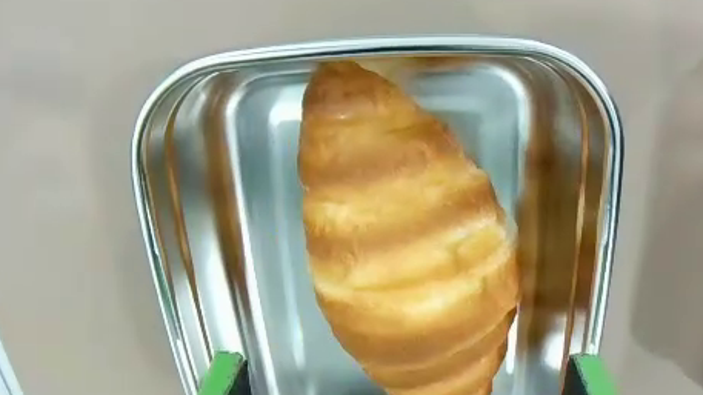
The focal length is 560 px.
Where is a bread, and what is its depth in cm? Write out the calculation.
Position in the image: (413, 266)
Opposite edges: (309, 264), (505, 231)
Span in the image = √((505 − 309)² + (264 − 231)²) = 199 px
Physical span ≈ 5.9 cm
Distance from the camera = focal length × physical span ÷ span in the image = 560 × 5.9 ÷ 199 = 16.6 cm
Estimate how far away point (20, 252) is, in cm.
20.3
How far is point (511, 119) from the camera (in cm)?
18.4
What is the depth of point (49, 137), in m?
0.186
